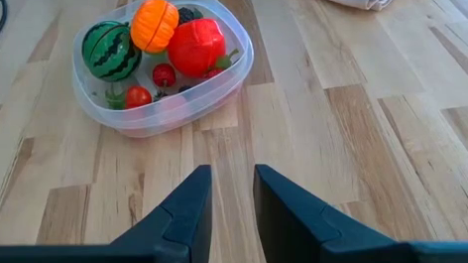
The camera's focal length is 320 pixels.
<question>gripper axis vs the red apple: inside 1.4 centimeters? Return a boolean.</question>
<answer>false</answer>
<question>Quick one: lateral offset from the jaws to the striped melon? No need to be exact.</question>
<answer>Something like 10 centimeters to the left.</answer>
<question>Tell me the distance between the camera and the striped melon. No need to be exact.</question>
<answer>About 30 centimeters from the camera.</answer>
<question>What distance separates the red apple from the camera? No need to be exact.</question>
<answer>Its depth is about 29 centimeters.</answer>
